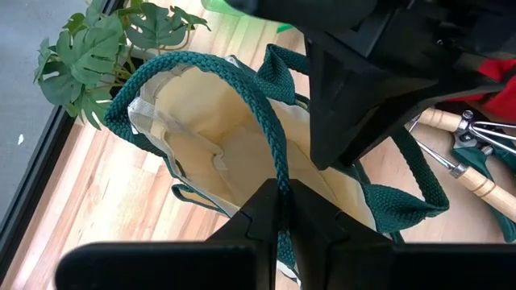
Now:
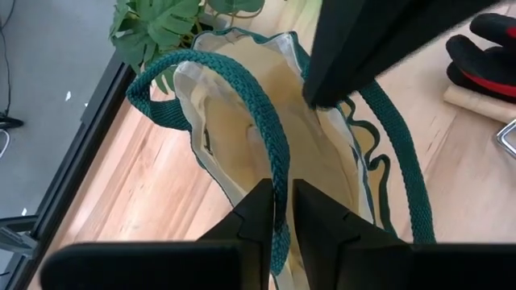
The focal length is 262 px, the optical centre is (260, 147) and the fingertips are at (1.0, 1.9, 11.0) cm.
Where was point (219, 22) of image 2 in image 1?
[149, 56]
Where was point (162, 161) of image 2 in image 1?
[110, 197]
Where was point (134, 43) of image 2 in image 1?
[60, 85]
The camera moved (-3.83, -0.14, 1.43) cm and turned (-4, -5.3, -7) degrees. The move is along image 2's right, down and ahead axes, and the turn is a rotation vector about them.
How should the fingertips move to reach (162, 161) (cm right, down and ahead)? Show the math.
Same point in image 1: (110, 197)
Lens distortion: small
Corrected for the turn = (110, 197) rotated by (4, 5.3, 7) degrees = (138, 160)
Shift in x = 138 − 162 = -24 px
Pixels from centre = 138 − 260 = -122 px
Depth = (focal length × move right − pixels from centre × move ahead) ÷ shift = (262 × (-3.83) − (-122) × 1.43) ÷ (-24) = (-1003.46 − (-174.46)) ÷ (-24) = -829 ÷ (-24) = 34.5 cm
Right of the camera = (x − centre x) × depth ÷ focal length = (162 − 260) × 34.5 ÷ 262 = -12.9 cm
Down from the camera = (y − centre y) × depth ÷ focal length = (161 − 147) × 34.5 ÷ 262 = 1.8 cm
From the fingertips = (right, down, depth) − fingertips = (-12.9, 1.8, 34.5) − (1.0, 1.9, 11.0) = (-13.9, -0.1, 23.5) cm
Is that point where the fingertips would close? no
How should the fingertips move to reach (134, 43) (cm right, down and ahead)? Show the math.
Same point in image 1: (60, 85)
Lens distortion: small
Corrected for the turn = (60, 85) rotated by (4, 5.3, 7) degrees = (102, 48)
Shift in x = 102 − 134 = -32 px
Pixels from centre = 102 − 260 = -158 px
Depth = (focal length × move right − pixels from centre × move ahead) ÷ shift = (262 × (-3.83) − (-158) × 1.43) ÷ (-32) = (-1003.46 − (-225.94)) ÷ (-32) = -777.52 ÷ (-32) = 24.3 cm
Right of the camera ≈ -11.8 cm
Down from the camera ≈ -9.7 cm
From the fingertips = (right, down, depth) − fingertips = (-11.8, -9.7, 24.3) − (1.0, 1.9, 11.0) = (-12.8, -11.6, 13.3) cm
Is that point where the fingertips would close? no
